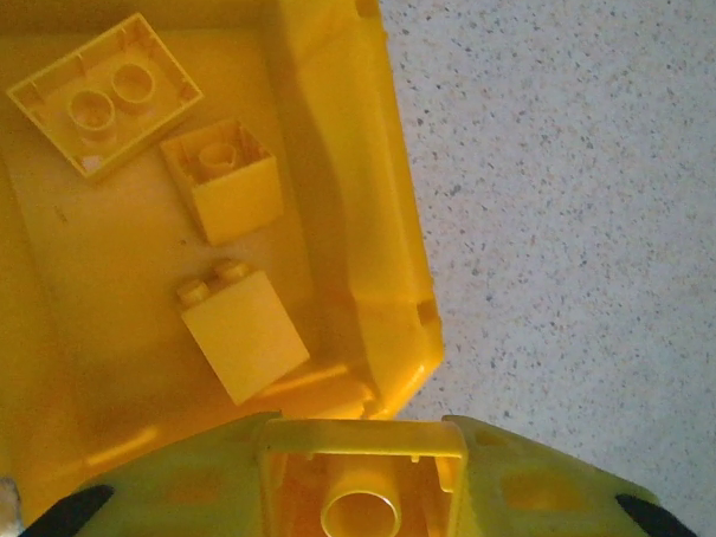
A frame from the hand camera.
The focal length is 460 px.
lens-to-yellow brick at (361, 492) distance: 8 cm
the yellow bin at (367, 167) depth: 14 cm
3D dist point (542, 105) to the yellow bin at (367, 167): 17 cm
dist point (251, 180) to point (236, 495): 12 cm
depth of point (130, 196): 17 cm
camera depth of point (572, 137): 27 cm
camera depth of point (330, 162): 16 cm
point (552, 315) camera distance: 27 cm
